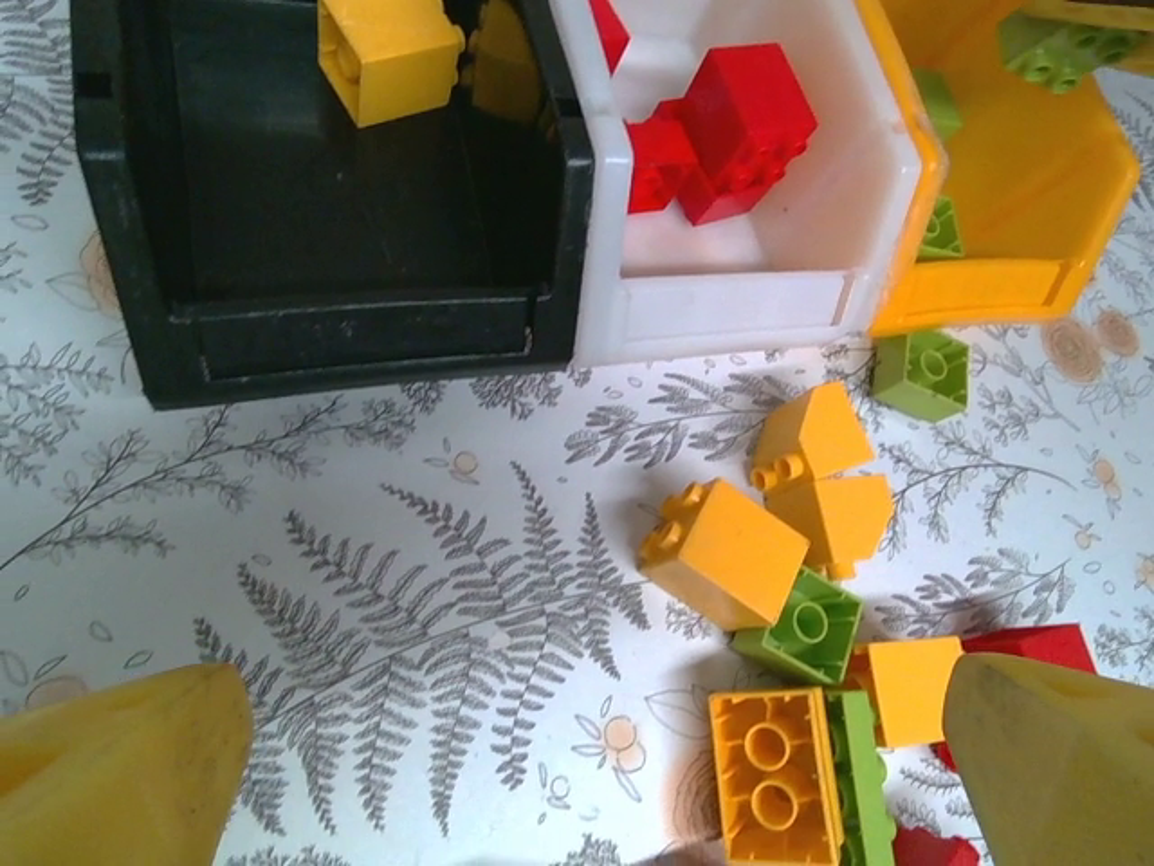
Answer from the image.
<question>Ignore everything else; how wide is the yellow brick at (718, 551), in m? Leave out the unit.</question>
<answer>0.049</answer>
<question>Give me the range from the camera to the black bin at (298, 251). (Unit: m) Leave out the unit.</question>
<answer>0.235</answer>
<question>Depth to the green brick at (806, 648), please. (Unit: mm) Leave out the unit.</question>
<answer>237</answer>
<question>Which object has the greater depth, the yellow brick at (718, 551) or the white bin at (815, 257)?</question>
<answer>white bin</answer>
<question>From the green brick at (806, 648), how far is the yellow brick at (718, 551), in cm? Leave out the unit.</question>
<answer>5.3</answer>
